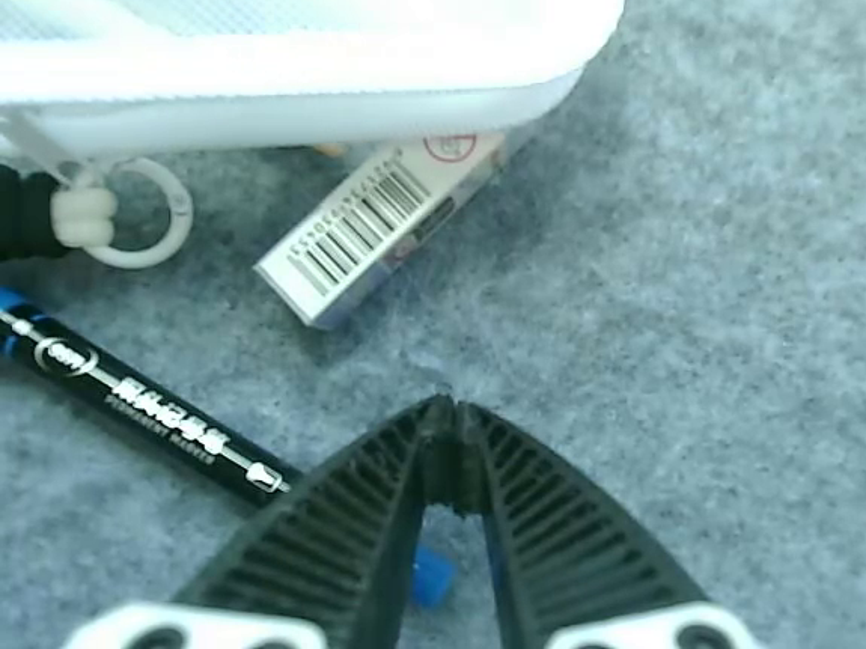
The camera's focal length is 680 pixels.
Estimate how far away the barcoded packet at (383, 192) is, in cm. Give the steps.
Real size ≈ 1.9 cm
Opposite edges: (358, 165), (427, 239)
Apparent size = √((427 − 358)² + (239 − 165)²) = 101 px
Distance = focal length × real size ÷ apparent size = 680 × 1.9 ÷ 101 = 12.8 cm
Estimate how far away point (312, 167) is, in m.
0.142
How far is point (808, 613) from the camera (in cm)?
12.8
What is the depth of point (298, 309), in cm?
12.3
